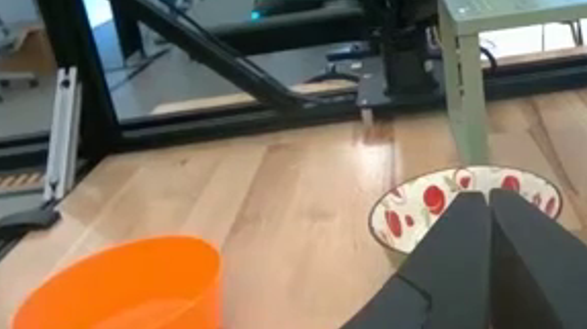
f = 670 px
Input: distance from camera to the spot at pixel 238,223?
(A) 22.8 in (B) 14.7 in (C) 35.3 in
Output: (A)
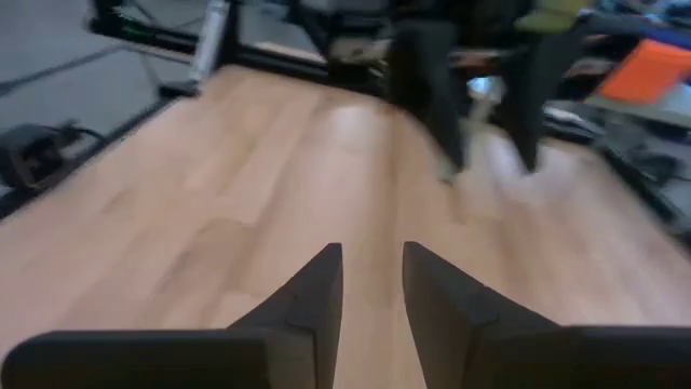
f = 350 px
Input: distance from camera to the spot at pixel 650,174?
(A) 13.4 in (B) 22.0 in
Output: (B)
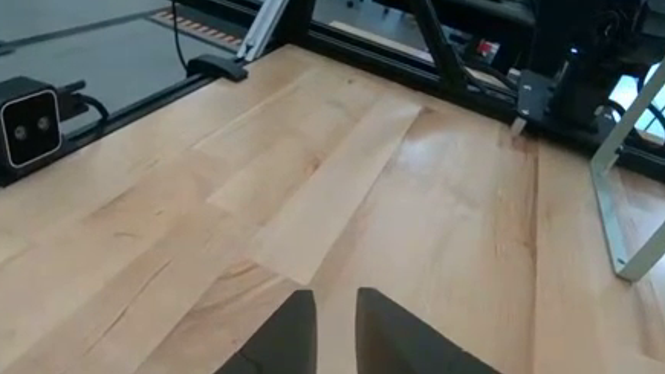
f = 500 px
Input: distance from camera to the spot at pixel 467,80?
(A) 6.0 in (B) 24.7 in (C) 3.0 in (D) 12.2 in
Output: (B)
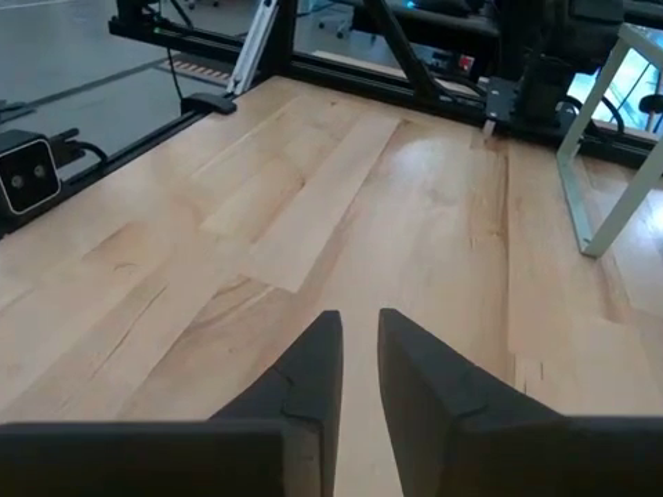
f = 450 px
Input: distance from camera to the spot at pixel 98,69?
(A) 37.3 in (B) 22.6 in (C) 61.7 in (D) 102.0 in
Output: (D)
